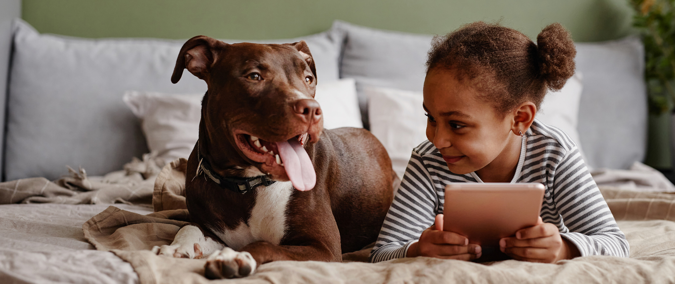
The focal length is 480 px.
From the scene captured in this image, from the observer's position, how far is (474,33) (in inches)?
57.9

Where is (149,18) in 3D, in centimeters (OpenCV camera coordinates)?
(-132, -87, 337)

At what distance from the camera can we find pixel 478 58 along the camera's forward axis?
4.59ft

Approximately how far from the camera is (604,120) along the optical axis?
12.0 feet

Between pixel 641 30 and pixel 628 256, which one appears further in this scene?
pixel 641 30

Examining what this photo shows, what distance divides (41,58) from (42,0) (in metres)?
0.63

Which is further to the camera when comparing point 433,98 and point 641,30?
point 641,30

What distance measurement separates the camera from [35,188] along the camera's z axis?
2137 millimetres

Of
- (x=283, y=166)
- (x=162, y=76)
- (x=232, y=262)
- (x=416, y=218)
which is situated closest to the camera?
(x=232, y=262)

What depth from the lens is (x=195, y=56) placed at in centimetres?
152

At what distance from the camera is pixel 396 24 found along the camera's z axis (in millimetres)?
3785

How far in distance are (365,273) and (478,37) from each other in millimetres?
794

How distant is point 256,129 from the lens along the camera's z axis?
1314 millimetres

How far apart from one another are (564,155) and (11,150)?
9.60 feet

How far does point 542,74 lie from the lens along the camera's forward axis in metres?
1.43

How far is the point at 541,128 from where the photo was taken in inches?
61.4

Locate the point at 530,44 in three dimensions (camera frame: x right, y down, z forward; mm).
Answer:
(596, -302, 1479)

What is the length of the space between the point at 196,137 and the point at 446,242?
1826 mm

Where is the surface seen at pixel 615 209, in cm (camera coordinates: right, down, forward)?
(121, 29, 208)

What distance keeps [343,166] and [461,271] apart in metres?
0.82

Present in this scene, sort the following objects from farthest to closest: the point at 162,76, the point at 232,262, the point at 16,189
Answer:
the point at 162,76
the point at 16,189
the point at 232,262

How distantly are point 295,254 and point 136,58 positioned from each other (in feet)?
7.24

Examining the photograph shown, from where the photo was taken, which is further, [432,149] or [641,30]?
[641,30]
